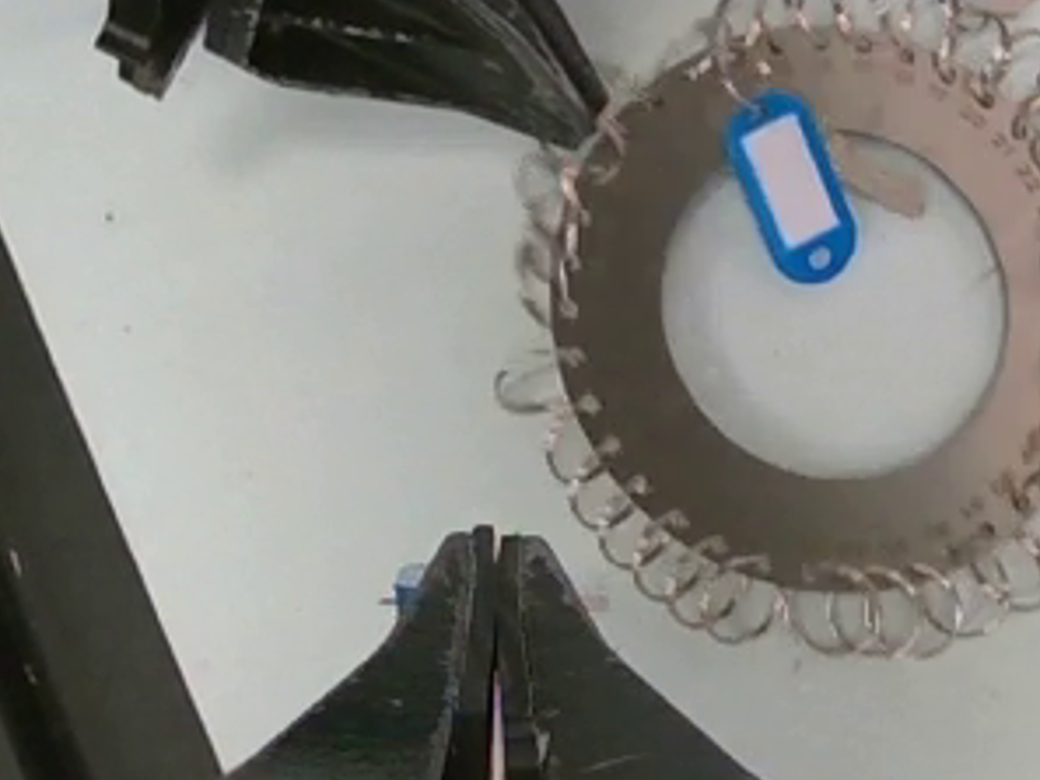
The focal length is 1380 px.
the blue-tagged key at pixel column 779, row 148 width estimate	0.02 meters
the blue-tagged key at pixel column 779, row 148 camera distance	0.33 meters
the blue-tagged key at pixel column 779, row 148 size along longest axis	0.05 meters
